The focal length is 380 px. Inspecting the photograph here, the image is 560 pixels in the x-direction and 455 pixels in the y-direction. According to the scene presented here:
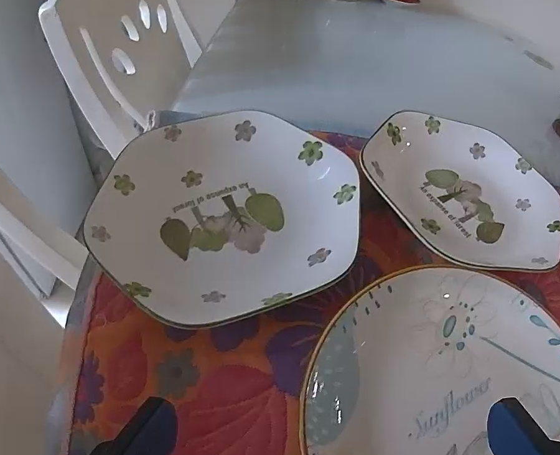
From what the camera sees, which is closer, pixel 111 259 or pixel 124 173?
pixel 111 259

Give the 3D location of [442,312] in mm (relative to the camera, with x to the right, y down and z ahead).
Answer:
(100, 50, 215)

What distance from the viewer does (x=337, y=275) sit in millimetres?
201

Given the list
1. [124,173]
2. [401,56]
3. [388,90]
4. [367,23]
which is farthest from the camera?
[367,23]

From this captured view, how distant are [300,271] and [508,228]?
0.177 m

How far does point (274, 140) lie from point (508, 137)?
28.6 centimetres

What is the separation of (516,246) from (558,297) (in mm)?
53

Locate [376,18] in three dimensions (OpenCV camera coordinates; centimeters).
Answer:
(15.8, -38.6, 60.4)

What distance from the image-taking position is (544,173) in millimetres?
343

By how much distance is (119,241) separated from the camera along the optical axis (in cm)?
22.2

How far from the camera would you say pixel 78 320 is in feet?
0.670

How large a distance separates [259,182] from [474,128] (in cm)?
20.7

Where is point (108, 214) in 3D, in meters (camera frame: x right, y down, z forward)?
(-0.110, -0.012, 0.228)

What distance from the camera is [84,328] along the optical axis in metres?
0.198

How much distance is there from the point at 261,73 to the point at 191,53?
9.34 inches

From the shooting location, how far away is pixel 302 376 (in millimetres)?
190

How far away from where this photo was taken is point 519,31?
728mm

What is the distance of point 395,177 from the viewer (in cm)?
28.9

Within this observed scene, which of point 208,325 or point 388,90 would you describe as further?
point 388,90

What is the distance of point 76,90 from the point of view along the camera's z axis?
0.325 metres

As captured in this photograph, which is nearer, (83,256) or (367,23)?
(83,256)

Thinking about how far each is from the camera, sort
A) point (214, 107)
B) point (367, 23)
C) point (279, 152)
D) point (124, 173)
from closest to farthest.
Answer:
point (124, 173) < point (279, 152) < point (214, 107) < point (367, 23)

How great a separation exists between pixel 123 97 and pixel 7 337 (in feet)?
0.905
